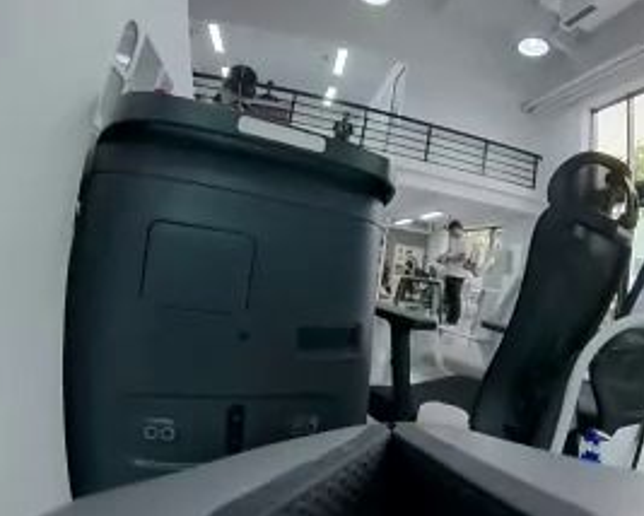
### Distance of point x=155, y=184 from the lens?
Roughly 51.0 centimetres from the viewpoint.

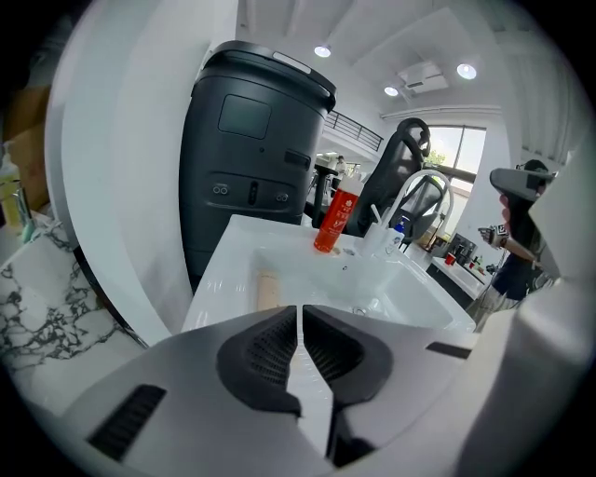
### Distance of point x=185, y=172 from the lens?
Roughly 35.4 centimetres from the viewpoint.

